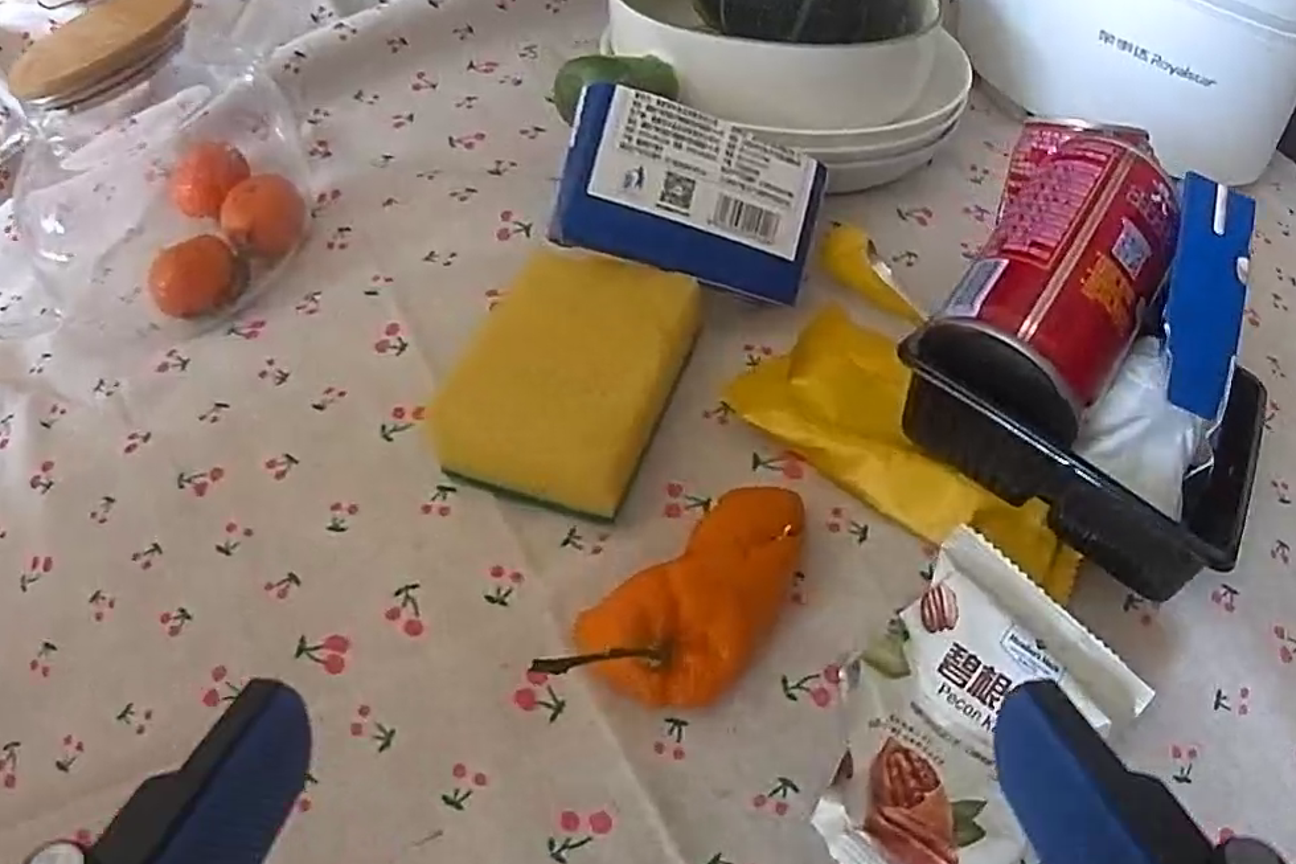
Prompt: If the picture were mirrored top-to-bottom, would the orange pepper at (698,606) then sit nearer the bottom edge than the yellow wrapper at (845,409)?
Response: no

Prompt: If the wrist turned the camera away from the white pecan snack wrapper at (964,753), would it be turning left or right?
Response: left

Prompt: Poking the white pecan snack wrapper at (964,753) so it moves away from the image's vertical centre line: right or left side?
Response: left

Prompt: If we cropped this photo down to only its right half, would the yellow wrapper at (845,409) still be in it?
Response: yes

